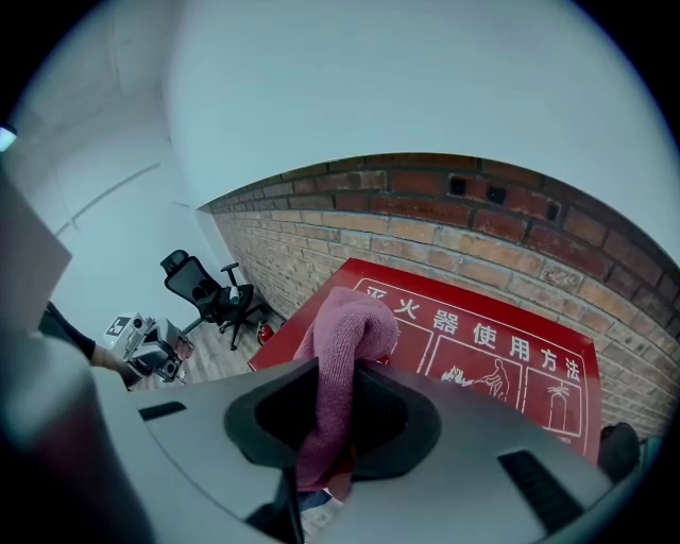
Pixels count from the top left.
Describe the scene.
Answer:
A gripper is in front of a bunched pink cloth, with a red box bearing white Chinese writing and pictures behind it. The box is beside a wall that is brick below and white above. A black office chair and some white equipment are off to the left.
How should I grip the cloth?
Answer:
Pinch a thick fold of it firmly and lift slowly so that it doesn't slip or snag.
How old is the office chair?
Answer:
I can't tell the chair's age from a photo.
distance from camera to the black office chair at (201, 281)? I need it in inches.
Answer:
54.8
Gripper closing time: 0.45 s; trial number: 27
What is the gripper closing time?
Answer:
The gripper closing time is 0.45 s.
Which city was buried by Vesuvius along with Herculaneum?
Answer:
Pompeii
